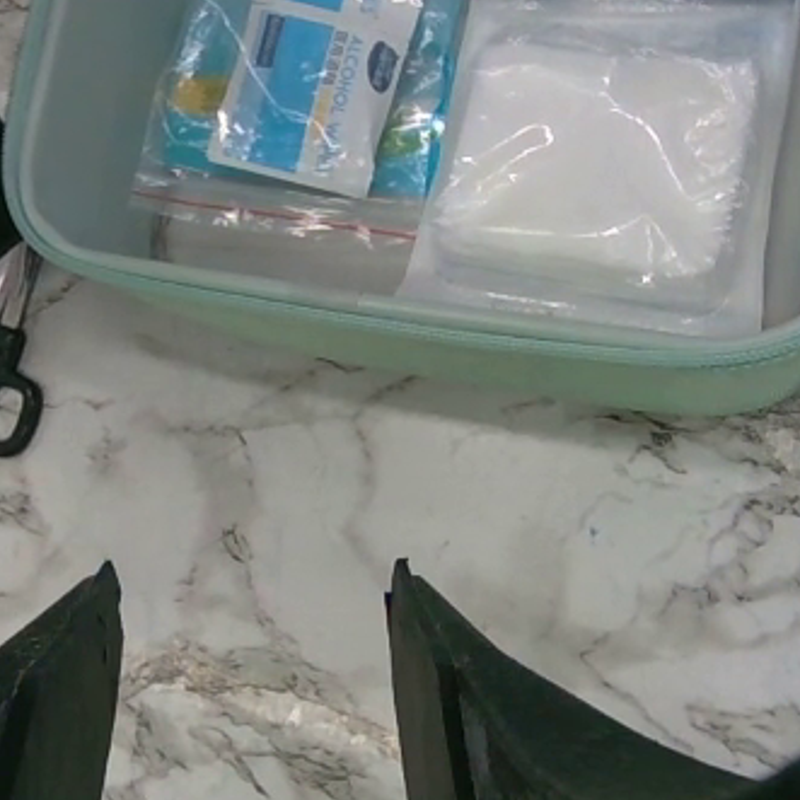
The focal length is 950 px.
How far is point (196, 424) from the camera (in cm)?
32.9
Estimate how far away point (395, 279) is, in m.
0.292
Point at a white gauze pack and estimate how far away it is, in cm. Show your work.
Position in the image: (605, 187)
Edges: (451, 129), (775, 169)
Size in pixels = √((775 − 451)² + (169 − 129)²) = 326 px
Real size ≈ 8.7 cm
Distance from the camera = focal length × real size ÷ size in pixels = 950 × 8.7 ÷ 326 = 25.4 cm
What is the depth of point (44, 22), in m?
0.265
